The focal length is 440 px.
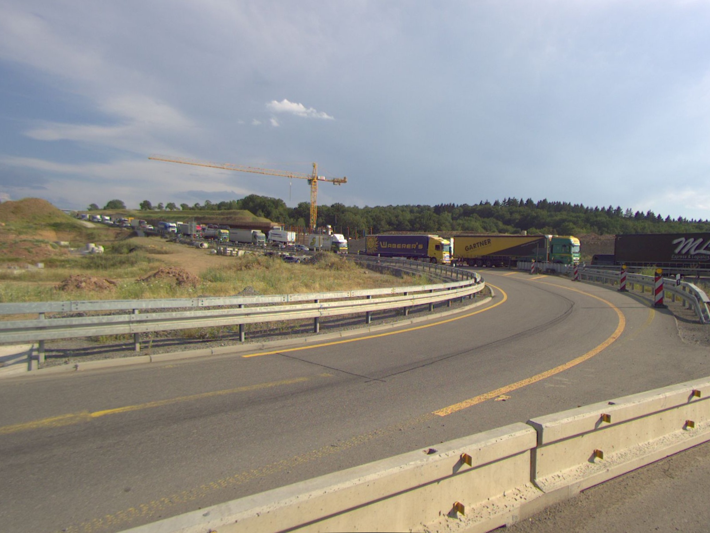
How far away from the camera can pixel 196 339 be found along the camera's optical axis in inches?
351

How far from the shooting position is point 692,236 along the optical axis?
3852 centimetres

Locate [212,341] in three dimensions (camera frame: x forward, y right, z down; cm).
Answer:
(860, -275, 140)

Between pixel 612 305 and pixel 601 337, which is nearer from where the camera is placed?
pixel 601 337

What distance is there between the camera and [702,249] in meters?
38.4

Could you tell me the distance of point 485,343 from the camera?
8.60m

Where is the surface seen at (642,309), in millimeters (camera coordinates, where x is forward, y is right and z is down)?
(14673, 9962, 1420)

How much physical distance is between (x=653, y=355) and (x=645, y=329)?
3415mm

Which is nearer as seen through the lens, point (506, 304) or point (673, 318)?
point (673, 318)

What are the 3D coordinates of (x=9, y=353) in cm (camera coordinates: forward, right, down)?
(786, -597, 144)

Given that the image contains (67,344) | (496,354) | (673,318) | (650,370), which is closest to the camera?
(650,370)

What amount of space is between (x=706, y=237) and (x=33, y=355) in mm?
48319

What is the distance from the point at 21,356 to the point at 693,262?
144ft

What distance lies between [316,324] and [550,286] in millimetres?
20258

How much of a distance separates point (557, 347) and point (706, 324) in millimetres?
6283

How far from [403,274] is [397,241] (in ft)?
98.0

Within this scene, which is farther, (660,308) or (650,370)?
(660,308)

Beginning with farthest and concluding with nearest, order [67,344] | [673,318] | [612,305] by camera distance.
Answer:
[612,305] > [673,318] > [67,344]

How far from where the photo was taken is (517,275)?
37119mm

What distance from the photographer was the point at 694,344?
27.1 ft

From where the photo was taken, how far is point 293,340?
9051mm

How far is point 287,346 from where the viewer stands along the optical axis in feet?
27.7

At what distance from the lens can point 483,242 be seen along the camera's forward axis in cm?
5619
